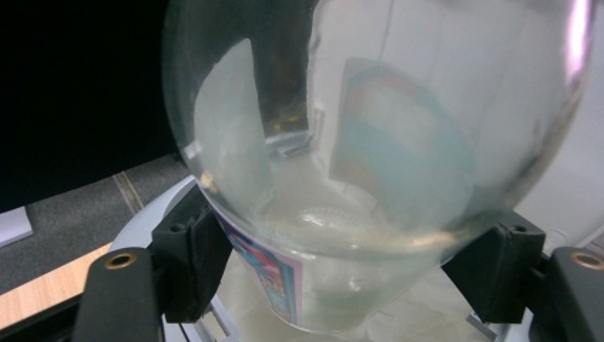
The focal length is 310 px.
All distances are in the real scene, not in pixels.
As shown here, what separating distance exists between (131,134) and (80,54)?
14.25 inches

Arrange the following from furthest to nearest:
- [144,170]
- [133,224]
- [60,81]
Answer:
[144,170]
[60,81]
[133,224]

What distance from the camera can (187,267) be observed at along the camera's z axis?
7.0 centimetres

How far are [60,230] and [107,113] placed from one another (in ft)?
1.686

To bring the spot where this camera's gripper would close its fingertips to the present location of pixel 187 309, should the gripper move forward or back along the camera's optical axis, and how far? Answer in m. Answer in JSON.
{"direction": "back", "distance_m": 0.040}

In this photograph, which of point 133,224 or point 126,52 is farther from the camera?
point 126,52

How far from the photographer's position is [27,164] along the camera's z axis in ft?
3.655

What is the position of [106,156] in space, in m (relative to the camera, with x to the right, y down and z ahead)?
(-0.807, -0.061, 1.271)

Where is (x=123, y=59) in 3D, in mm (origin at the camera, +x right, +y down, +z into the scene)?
(-617, -387, 1065)

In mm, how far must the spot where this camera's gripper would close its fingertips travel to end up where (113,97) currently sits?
1268

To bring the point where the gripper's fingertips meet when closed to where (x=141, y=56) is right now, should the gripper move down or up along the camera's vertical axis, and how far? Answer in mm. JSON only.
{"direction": "up", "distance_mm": 413}

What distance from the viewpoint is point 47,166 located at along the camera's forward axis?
115.7cm

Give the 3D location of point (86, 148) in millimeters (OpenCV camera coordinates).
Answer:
(-840, -85, 1200)

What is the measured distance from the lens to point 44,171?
3.821ft

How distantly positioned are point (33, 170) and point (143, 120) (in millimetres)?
420

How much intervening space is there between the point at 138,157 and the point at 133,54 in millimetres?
472

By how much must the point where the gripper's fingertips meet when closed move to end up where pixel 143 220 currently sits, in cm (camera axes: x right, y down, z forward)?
(-9.6, 2.1, 5.8)

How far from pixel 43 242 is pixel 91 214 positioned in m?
0.183

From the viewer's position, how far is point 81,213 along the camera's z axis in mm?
1289

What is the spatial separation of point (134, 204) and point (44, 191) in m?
0.322

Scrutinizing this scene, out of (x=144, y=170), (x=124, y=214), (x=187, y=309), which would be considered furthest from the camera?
(x=144, y=170)

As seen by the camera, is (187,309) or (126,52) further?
(126,52)

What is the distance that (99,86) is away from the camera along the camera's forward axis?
1.078 m

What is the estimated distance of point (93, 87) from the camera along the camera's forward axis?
3.511 ft

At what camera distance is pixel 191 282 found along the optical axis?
0.071m

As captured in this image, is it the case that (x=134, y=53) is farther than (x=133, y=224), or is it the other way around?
(x=134, y=53)

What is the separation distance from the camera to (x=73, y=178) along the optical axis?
4.096 ft
